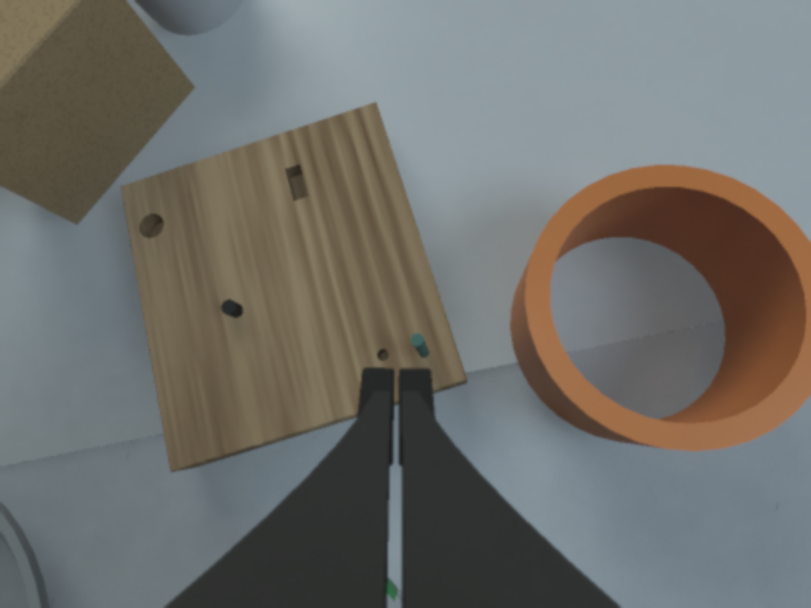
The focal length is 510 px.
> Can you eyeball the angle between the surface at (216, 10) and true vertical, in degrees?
around 9 deg
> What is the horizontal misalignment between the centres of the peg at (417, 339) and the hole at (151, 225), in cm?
around 12.8 centimeters
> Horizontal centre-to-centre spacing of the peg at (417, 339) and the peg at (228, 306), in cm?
around 7.7 centimeters
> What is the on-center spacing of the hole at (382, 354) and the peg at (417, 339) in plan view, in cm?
around 1.6 centimeters
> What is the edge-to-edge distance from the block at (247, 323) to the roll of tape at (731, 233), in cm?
around 2.2 centimeters
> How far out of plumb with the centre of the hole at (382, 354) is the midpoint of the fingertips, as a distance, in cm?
around 1.9 centimeters
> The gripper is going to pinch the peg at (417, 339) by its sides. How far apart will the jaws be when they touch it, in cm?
around 0.4 centimeters
